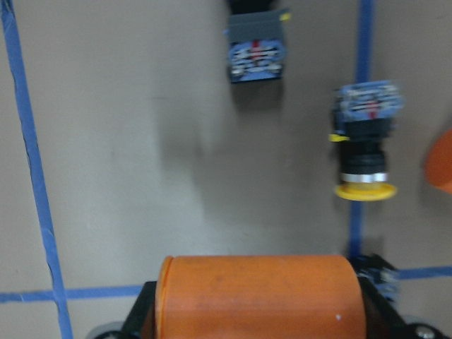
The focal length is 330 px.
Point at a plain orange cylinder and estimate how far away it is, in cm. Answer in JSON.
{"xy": [286, 296], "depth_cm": 12.1}
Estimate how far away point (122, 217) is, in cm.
25.0
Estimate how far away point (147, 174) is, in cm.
24.3
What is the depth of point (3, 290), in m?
0.263
